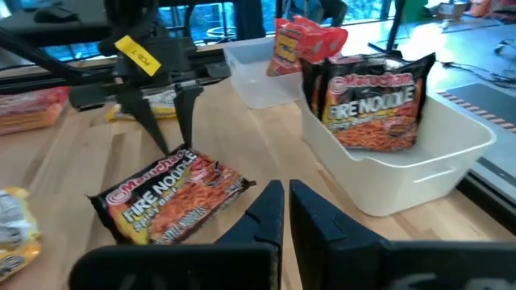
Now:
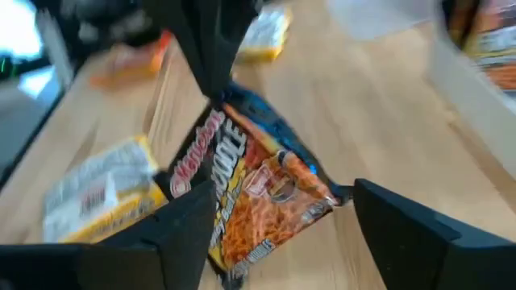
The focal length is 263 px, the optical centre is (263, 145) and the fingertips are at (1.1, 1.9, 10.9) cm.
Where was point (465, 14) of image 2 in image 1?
[317, 93]
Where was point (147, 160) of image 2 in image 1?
[23, 214]
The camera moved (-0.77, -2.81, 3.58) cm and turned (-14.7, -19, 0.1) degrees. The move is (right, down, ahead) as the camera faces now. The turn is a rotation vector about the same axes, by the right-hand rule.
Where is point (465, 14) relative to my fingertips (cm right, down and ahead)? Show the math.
Match in image 1: (317, 93)
Lens distortion: small
With the camera's turn undone = (317, 93) rotated by (14.7, 19, -0.1) degrees = (430, 2)
Disparity in x = 430 - 465 = -35 px
Pixels from centre = 430 - 263 = 167 px
Depth = (focal length * move right - pixels from centre * move ahead) / disparity = (263 * (-0.77) - 167 * 3.58) / (-35) = (-202.51 - 597.86) / (-35) = -800.37 / (-35) = 22.9 cm
Right of the camera: about 17.8 cm
Down from the camera: about -11.6 cm
Offset = (right, down, depth) - fingertips = (17.8, -11.6, 22.9) - (1.1, 1.9, 10.9) = (16.7, -13.5, 12.0) cm
Would the fingertips close on that exact spot? no
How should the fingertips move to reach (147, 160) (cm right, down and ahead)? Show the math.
Match in image 1: (23, 214)
Lens distortion: small
With the camera's turn undone = (23, 214) rotated by (14.7, 19, -0.1) degrees = (153, 138)
Disparity in y = 138 - 160 = -22 px
Pixels from centre = 138 - 145 = -7 px
Depth = (focal length * move down - pixels from centre * move ahead) / disparity = (263 * (-2.81) - (-7) * 3.58) / (-22) = (-739.03 - (-25.06)) / (-22) = -713.97 / (-22) = 32.5 cm
Right of the camera = (x - centre x) * depth / focal length = (147 - 263) * 32.5 / 263 = -14.3 cm
Down from the camera = (y - centre y) * depth / focal length = (160 - 145) * 32.5 / 263 = 1.9 cm
Offset = (right, down, depth) - fingertips = (-14.3, 1.9, 32.5) - (1.1, 1.9, 10.9) = (-15.4, 0.0, 21.6) cm
Would the fingertips close on that exact spot? no
